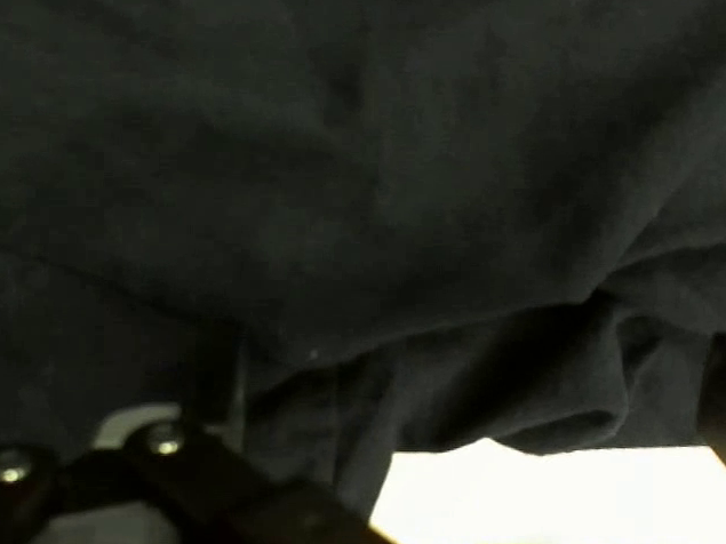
Can you tell how far the folds located at (x=564, y=375) is from the camera?
Answer:
19.9 cm.
What depth does the camera see the spot at pixel (x=416, y=190) at?
Answer:
16.6 cm.
Give me the depth of the spot at pixel (x=320, y=385).
Answer:
18.0 cm.
